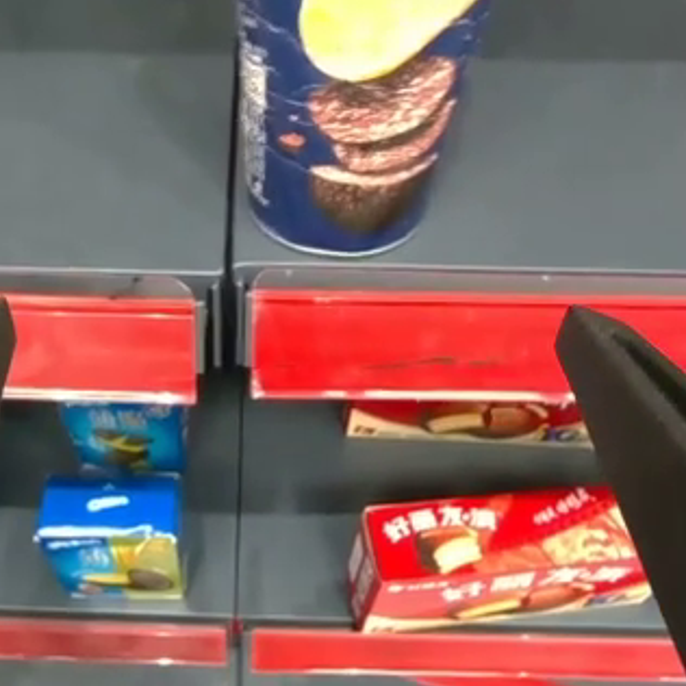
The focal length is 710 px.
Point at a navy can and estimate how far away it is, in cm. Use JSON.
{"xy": [361, 24], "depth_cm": 19.8}
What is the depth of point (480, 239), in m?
0.273
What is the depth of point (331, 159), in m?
0.233
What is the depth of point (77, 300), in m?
0.264
